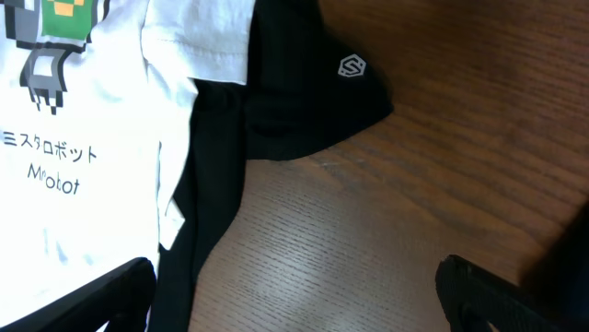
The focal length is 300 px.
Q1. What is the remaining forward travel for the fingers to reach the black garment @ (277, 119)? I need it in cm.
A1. In the gripper's forward direction, the gap from the tips to the black garment @ (277, 119) measures 13.2 centimeters.

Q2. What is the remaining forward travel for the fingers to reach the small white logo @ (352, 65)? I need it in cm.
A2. In the gripper's forward direction, the gap from the tips to the small white logo @ (352, 65) measures 14.3 centimeters.

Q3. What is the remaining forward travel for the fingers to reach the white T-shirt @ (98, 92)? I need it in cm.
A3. In the gripper's forward direction, the gap from the tips to the white T-shirt @ (98, 92) measures 14.8 centimeters.

